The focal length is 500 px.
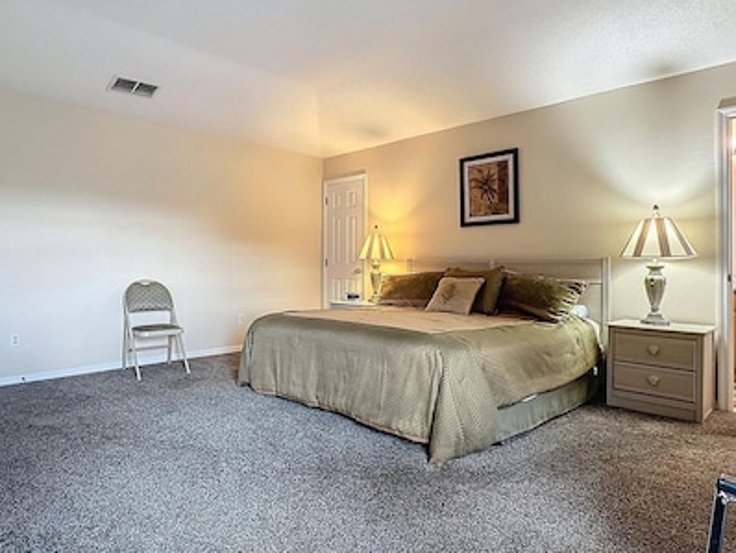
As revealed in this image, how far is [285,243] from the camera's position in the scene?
596 centimetres

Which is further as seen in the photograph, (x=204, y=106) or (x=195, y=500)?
(x=204, y=106)

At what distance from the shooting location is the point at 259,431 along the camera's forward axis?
2.95 meters

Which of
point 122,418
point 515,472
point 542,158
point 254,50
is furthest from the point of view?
point 542,158

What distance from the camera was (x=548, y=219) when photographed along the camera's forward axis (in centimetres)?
447

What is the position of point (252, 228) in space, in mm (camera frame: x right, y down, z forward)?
(-1347, -554, 5606)

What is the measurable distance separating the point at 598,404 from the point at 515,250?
143 cm

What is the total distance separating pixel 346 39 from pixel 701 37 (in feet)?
7.46

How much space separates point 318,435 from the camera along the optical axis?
9.65 feet

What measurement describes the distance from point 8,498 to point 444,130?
452 cm

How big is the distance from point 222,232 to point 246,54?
2.10 metres

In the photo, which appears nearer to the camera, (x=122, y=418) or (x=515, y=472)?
(x=515, y=472)

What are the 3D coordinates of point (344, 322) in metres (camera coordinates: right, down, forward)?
(-0.18, 0.31, 3.40)

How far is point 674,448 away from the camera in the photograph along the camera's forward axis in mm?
2977

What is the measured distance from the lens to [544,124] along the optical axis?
4460 millimetres

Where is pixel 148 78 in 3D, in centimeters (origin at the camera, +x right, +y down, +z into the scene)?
(-186, -167, 399)

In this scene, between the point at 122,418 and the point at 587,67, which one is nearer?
the point at 122,418

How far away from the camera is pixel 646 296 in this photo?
13.2ft

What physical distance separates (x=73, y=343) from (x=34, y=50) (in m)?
2.41

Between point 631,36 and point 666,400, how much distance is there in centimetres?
237

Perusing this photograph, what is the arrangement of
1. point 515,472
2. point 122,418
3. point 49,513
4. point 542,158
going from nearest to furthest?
point 49,513
point 515,472
point 122,418
point 542,158

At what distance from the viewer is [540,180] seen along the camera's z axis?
451cm

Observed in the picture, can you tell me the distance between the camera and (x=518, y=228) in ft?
15.2
